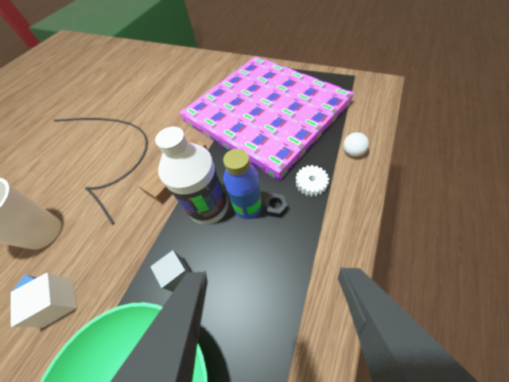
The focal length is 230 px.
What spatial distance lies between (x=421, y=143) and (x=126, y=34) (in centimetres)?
160.2

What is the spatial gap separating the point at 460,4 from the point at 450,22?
32.8 centimetres

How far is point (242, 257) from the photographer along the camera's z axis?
0.33m

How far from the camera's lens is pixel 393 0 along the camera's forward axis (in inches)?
80.49

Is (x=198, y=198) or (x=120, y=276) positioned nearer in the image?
(x=198, y=198)

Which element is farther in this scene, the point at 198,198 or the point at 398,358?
the point at 198,198

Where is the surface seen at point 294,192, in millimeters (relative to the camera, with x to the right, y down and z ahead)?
(65, 2, 378)

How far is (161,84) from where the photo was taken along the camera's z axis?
578 millimetres

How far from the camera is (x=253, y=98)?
0.47 metres

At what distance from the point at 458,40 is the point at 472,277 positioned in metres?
1.72

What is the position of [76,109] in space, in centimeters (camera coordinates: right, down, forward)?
(-43.0, -19.5, 55.6)

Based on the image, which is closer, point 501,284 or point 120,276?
point 120,276

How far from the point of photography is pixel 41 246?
366 mm

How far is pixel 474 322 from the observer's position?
781 mm

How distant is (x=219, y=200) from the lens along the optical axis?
332 millimetres

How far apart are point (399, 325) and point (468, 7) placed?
2.88 meters

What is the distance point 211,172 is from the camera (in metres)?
0.29

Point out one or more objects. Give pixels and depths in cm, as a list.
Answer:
- cube (42, 300): 28.2 cm
- gear (312, 176): 37.7 cm
- bottle (191, 177): 26.6 cm
- block (170, 271): 29.5 cm
- ball (356, 144): 37.7 cm
- nut (273, 199): 36.4 cm
